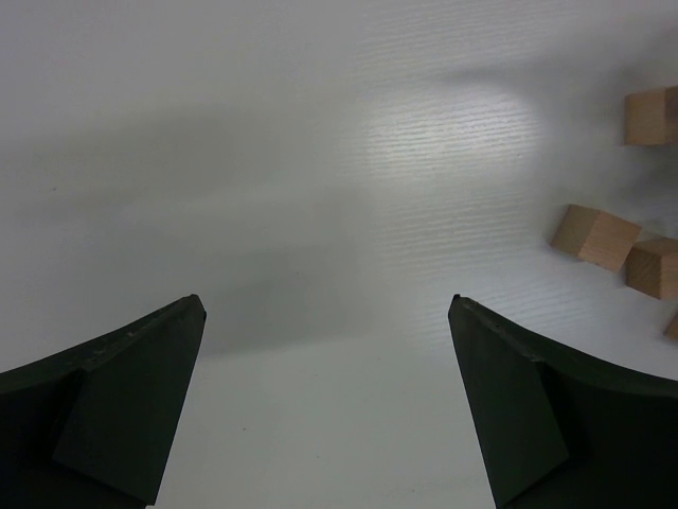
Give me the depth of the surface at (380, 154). 24.7 cm.
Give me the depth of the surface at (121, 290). 25.7 cm.
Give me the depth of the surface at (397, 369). 28.1 cm.
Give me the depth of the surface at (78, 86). 22.8 cm.
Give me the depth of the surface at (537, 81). 24.2 cm.
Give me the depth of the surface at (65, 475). 7.7 cm.
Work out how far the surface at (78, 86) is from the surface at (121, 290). Around 11.9 cm, point to point.
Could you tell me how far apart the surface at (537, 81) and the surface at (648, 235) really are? Roughly 12.8 cm in a straight line.
